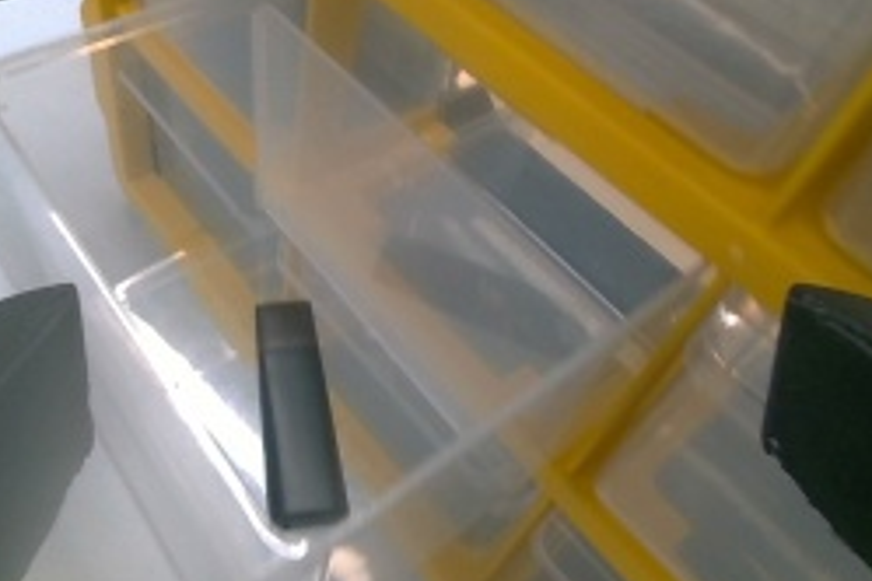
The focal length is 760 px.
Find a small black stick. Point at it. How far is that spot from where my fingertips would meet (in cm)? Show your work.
Where the fingertips would meet: pixel (419, 309), depth ≈ 11.2 cm
Small black stick: pixel (299, 411), depth ≈ 19.1 cm
Forward = object depth − fingertip depth = 19.1 − 11.2 = 7.9 cm
Right of the fingertips ≈ -2.4 cm
Down from the fingertips ≈ 3.0 cm
Straight-line distance = √(forward² + right² + down²) = √(7.9² + (-2.4)² + 3.0²) = 8.8 cm
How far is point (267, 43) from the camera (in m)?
0.188
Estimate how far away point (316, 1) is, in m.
0.199
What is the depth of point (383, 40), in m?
0.215
